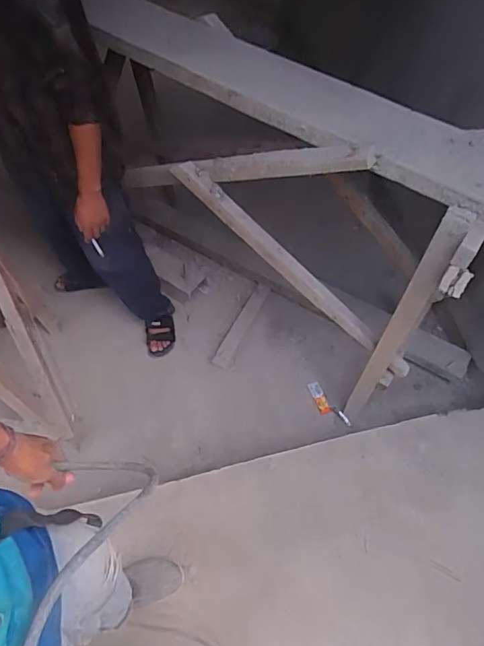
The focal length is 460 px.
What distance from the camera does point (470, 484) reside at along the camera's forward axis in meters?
1.434

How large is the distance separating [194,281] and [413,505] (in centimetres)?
123.0

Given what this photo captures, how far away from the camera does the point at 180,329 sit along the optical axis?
197.9 cm

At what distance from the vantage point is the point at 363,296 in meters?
1.903

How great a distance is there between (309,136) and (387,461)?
3.202 feet

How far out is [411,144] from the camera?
3.471 ft

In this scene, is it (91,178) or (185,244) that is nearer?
(91,178)

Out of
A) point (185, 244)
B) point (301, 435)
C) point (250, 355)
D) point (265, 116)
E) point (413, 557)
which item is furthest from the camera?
point (185, 244)

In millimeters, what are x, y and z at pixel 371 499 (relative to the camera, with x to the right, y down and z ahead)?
(387, 529, 1381)

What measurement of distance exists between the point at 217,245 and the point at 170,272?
0.250 meters

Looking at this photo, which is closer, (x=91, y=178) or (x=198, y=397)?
(x=91, y=178)

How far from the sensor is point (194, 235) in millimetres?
2133

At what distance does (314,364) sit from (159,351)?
0.639 metres

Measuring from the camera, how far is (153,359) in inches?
74.89

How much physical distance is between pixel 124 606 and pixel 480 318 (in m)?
1.577

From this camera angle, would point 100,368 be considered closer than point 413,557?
No

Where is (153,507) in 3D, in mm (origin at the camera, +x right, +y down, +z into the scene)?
(-256, 532, 1327)

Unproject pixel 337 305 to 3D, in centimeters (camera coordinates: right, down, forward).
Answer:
(29.6, -5.4, 143.3)

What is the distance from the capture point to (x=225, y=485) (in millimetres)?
1386

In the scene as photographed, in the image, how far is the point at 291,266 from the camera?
1443mm

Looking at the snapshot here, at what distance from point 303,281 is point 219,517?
75.5 centimetres

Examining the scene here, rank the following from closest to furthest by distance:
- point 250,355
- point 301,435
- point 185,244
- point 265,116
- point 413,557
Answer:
point 265,116 → point 413,557 → point 301,435 → point 250,355 → point 185,244

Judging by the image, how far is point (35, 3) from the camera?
90.8 cm
